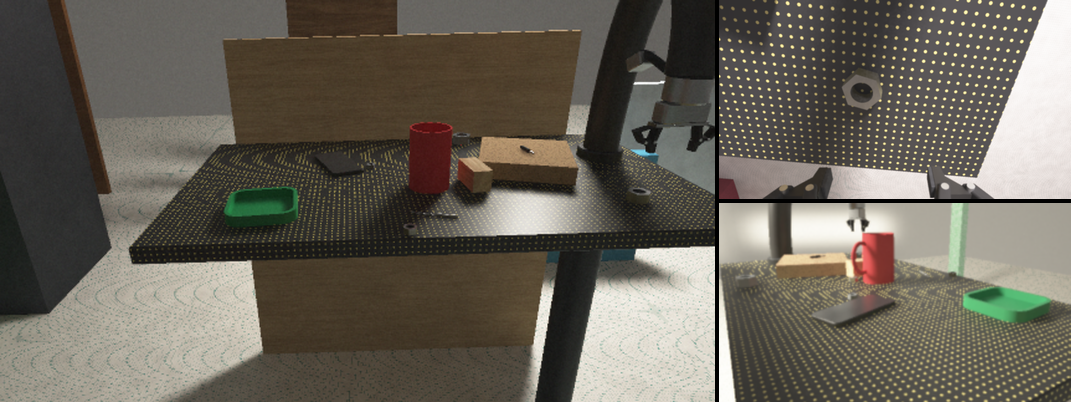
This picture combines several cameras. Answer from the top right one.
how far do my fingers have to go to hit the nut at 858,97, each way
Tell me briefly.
0.024 meters left, 0.013 meters up and 0.083 meters forward in the hand's frame.
